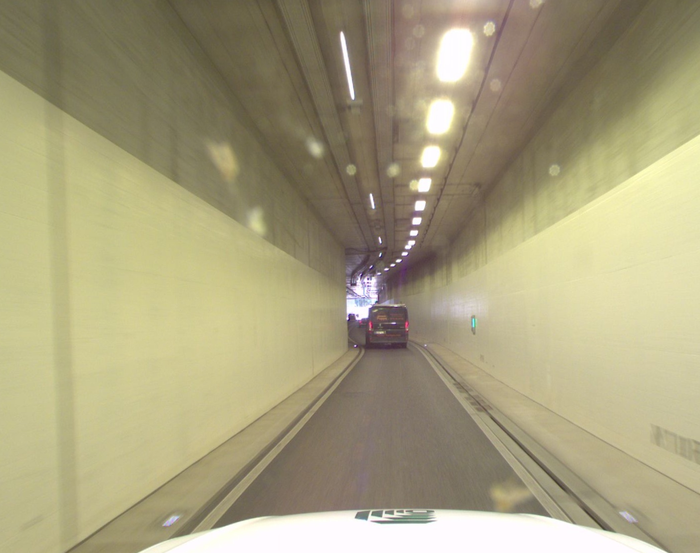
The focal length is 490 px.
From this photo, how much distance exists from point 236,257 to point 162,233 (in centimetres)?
225

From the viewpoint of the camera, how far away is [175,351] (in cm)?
522

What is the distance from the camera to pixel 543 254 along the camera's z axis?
26.6 feet

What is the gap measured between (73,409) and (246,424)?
401 cm

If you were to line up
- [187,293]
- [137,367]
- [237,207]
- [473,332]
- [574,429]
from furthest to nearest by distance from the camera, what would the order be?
[473,332] > [237,207] > [574,429] > [187,293] > [137,367]

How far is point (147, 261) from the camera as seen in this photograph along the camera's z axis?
472 centimetres

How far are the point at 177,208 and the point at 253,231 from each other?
9.38ft

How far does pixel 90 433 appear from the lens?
3.69 meters

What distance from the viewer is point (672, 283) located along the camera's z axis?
13.9ft

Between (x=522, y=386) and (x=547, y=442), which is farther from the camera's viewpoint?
(x=522, y=386)

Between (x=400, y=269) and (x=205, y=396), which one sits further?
(x=400, y=269)

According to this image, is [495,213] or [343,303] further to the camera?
[343,303]

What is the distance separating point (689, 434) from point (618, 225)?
2393mm

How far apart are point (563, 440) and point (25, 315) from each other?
5748 millimetres

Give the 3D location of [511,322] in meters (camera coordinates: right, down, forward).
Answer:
(3.57, 1.00, 10.33)

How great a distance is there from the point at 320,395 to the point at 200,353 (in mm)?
4931

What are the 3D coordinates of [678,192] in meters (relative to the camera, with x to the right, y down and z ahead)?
(2.93, -0.73, 4.18)

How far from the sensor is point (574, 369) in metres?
6.66

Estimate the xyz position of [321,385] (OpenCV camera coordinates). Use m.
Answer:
(-0.64, 2.64, 11.76)

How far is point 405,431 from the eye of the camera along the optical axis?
678 centimetres

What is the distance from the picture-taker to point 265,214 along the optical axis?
9203mm

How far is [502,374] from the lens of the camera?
11.2 meters

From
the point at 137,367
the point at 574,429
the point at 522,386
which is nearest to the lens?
the point at 137,367
